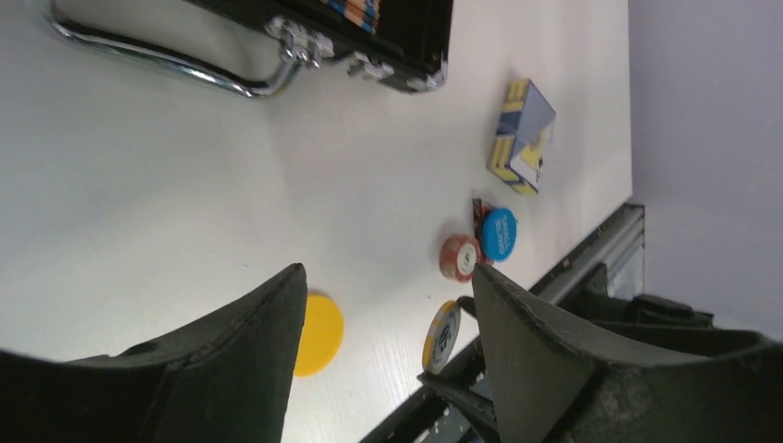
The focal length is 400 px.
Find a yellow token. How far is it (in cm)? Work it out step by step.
Pixel: (319, 341)
Edge pixels: (314, 373), (328, 298)
Size in the image = √((328 − 314)² + (373 − 298)²) = 76 px
Physical size ≈ 4.8 cm
Depth = focal length × physical size / size in the image = 400 × 4.8 / 76 = 25.3 cm
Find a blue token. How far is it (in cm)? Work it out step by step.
Pixel: (499, 231)
Edge pixels: (497, 260), (501, 208)
Size in the image = √((501 − 497)² + (260 − 208)²) = 52 px
Physical size ≈ 4.8 cm
Depth = focal length × physical size / size in the image = 400 × 4.8 / 52 = 36.9 cm
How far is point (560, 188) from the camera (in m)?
0.477
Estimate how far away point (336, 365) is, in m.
0.264
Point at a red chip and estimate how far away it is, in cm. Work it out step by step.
Pixel: (461, 253)
Edge pixels: (453, 278), (466, 235)
Size in the image = √((466 − 453)² + (278 − 235)²) = 45 px
Physical size ≈ 3.7 cm
Depth = focal length × physical size / size in the image = 400 × 3.7 / 45 = 32.9 cm
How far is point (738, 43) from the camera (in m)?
0.551
